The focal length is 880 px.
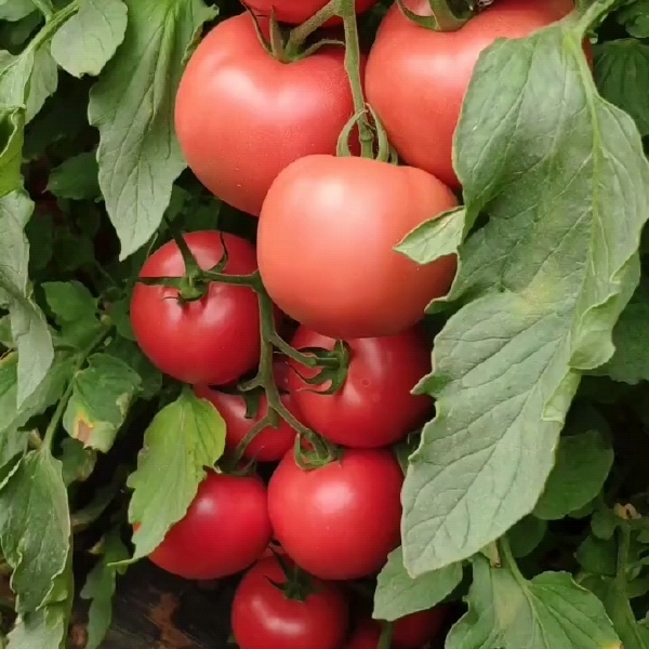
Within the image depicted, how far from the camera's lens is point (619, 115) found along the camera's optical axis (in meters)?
0.35

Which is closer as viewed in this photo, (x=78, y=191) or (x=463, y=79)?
(x=463, y=79)

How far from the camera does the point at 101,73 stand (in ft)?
1.60

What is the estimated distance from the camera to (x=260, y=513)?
59 cm

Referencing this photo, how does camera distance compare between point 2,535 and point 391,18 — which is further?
point 2,535

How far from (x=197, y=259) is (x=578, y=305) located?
0.29 metres

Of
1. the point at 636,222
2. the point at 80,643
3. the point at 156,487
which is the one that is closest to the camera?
the point at 636,222

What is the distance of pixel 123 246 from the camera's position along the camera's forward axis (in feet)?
1.50

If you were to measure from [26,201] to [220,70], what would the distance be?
141 millimetres

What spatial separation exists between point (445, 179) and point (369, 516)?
234mm

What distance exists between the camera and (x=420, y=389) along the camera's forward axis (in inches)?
14.0

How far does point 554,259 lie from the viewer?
1.17ft

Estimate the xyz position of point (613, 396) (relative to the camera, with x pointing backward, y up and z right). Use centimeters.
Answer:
(-55, -5, 18)

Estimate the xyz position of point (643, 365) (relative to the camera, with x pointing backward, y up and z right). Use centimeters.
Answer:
(-49, -2, 18)

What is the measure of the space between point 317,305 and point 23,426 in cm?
31

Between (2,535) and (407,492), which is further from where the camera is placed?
(2,535)

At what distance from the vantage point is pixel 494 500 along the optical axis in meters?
0.34

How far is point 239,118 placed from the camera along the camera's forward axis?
41cm

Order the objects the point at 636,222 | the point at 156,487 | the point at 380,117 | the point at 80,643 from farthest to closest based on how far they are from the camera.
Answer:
the point at 80,643 > the point at 156,487 > the point at 380,117 > the point at 636,222

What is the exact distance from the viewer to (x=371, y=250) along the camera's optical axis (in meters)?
0.37

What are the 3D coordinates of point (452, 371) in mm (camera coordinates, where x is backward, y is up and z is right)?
(-358, -19, 52)

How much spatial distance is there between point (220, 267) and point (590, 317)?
0.91 ft

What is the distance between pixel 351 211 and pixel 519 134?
0.25ft
